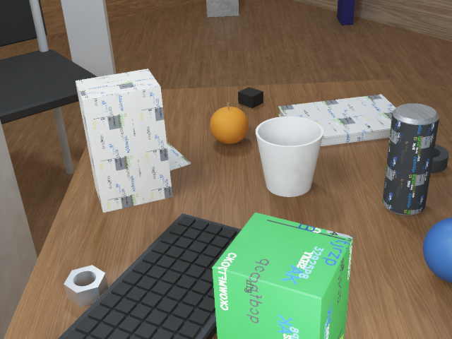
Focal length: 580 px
Tell me how far into the scene the block at (251, 97) sits, measured from the camera. [millimetres] Number only. -> 1016
Estimate how far from the lens the nut at (84, 280) is. [millimetres] Number only. -> 636
How much farther away does the cup at (289, 162) sit than the spot at pixel (410, 313) (millimetres)? Number only. -> 154
